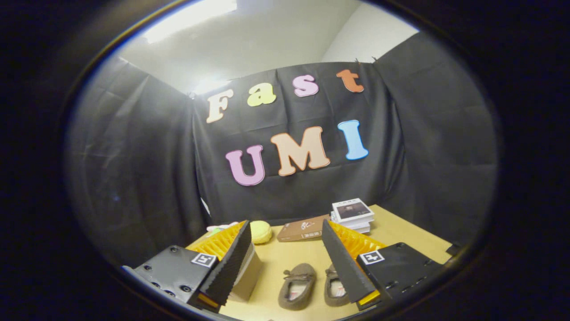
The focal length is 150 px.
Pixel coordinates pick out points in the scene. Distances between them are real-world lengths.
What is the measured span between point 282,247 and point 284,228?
0.14 meters

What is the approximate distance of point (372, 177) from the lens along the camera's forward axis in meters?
0.92

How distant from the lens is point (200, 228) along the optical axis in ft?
3.37

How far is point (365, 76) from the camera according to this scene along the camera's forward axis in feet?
3.01

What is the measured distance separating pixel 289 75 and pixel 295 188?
3.553ft

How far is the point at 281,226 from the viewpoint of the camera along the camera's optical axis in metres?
0.82

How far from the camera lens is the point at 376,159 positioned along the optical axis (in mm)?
915

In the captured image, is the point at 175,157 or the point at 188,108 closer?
the point at 175,157

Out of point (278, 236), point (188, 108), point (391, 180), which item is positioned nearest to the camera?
point (278, 236)

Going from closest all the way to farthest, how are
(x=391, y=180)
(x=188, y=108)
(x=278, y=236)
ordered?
(x=278, y=236), (x=391, y=180), (x=188, y=108)

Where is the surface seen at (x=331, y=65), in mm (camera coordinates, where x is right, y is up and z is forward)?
(397, 1060, 982)

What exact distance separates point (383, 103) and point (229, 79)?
1.48m

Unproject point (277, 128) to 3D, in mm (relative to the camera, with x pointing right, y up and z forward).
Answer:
(-81, 317, 1040)

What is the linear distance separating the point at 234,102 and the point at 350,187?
4.010ft

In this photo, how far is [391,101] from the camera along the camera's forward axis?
34.63 inches

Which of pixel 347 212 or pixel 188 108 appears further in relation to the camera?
pixel 188 108

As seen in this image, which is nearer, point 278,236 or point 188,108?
point 278,236

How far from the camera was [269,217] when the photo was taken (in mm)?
1052

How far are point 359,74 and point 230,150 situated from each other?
1.37 metres

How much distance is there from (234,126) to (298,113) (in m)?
0.52

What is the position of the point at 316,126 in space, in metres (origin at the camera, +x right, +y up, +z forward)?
(0.202, 0.324, 0.999)

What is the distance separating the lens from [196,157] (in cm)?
114.7

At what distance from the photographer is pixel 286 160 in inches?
40.50
